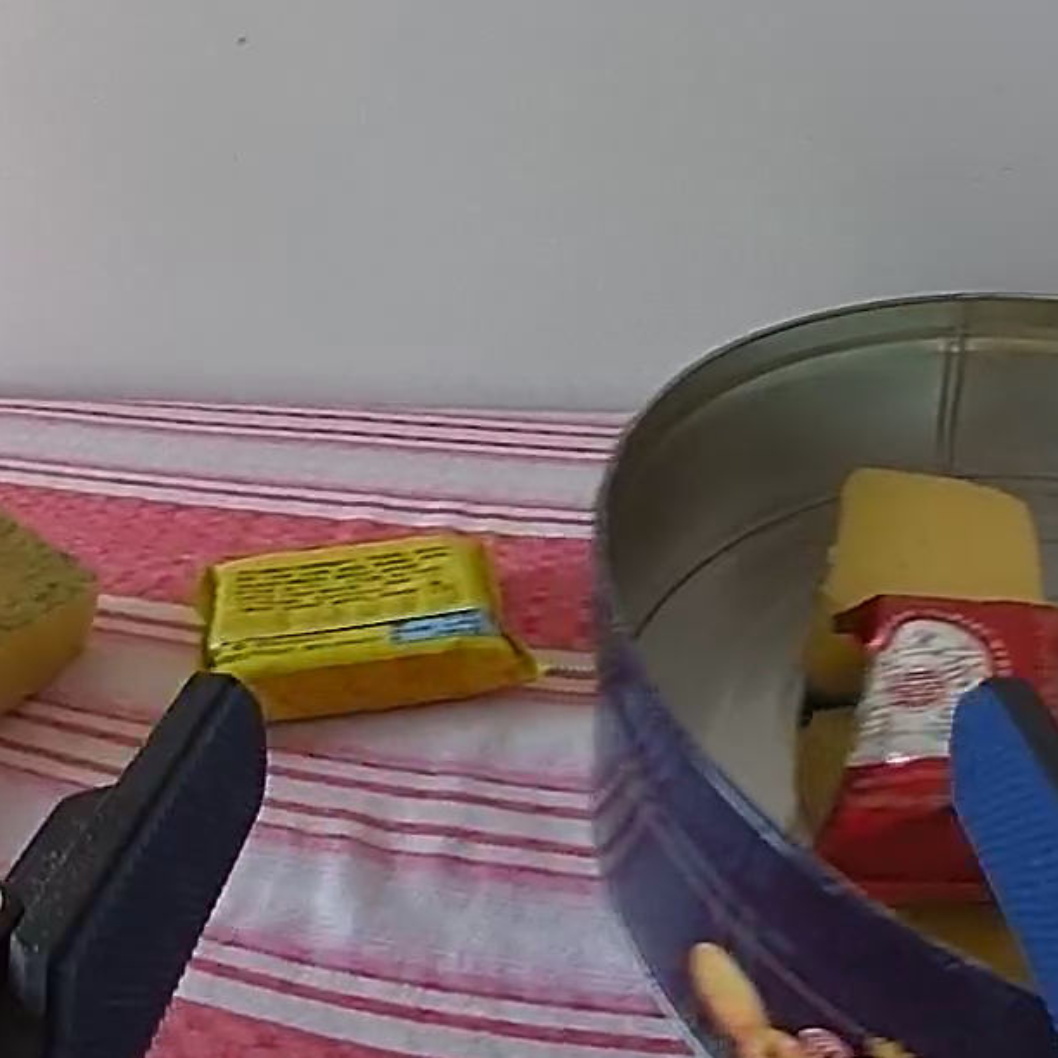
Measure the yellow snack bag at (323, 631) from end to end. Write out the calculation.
Real size ≈ 7.3 cm
Opposite edges: (202, 647), (501, 608)
Apparent size = √((501 - 202)² + (647 - 608)²) = 302 px
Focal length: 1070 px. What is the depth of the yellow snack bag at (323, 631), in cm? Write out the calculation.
Depth = focal length × real size / apparent size = 1070 × 7.3 / 302 = 25.9 cm
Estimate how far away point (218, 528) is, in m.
0.316
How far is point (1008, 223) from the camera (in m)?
0.359
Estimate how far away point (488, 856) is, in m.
0.203
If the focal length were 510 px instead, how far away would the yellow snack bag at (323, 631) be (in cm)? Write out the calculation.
Depth = focal length × real size / apparent size = 510 × 7.3 / 302 = 12.3 cm
